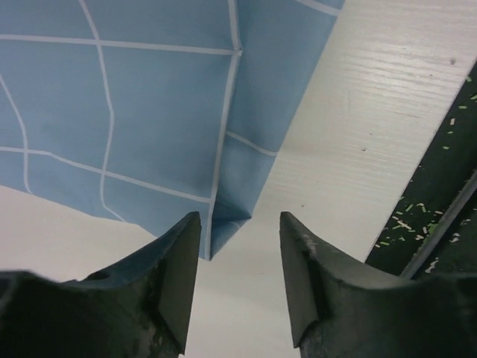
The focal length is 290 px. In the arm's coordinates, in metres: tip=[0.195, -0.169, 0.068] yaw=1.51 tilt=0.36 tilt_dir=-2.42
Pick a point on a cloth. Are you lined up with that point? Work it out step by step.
Cloth: pixel (147, 111)
Going straight down, the gripper lands at: (258, 164)
Offset right in the image ≈ -0.072 m
Offset up in the image ≈ 0.030 m
Image right, in the arm's axes = (cos(yaw), sin(yaw)) = (cos(1.51), sin(1.51)) = (0.061, 0.998)
Image up, in the arm's axes = (-sin(yaw), cos(yaw)) = (-0.998, 0.061)
Move = offset right * image right + offset up * image up = -0.072 * (0.061, 0.998) + 0.030 * (-0.998, 0.061) = (-0.034, -0.070) m
Target = tip + move = (0.195, -0.169) + (-0.034, -0.070) = (0.161, -0.239) m
Distance to move = sqrt((-0.034)^2 + (-0.070)^2) = 0.078 m
Lined up (within 0.02 m)? 0.078 >= 0.02, so no
